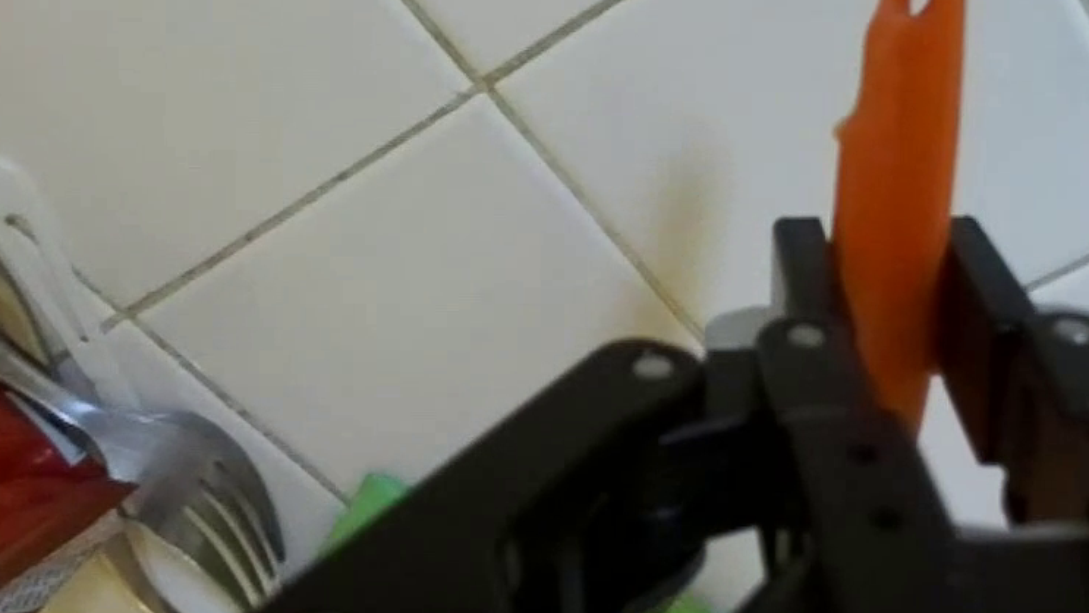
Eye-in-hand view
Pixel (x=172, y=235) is 0.0 cm above the countertop.
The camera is 20.0 cm above the countertop.
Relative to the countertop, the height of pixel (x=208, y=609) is 1.7 cm.
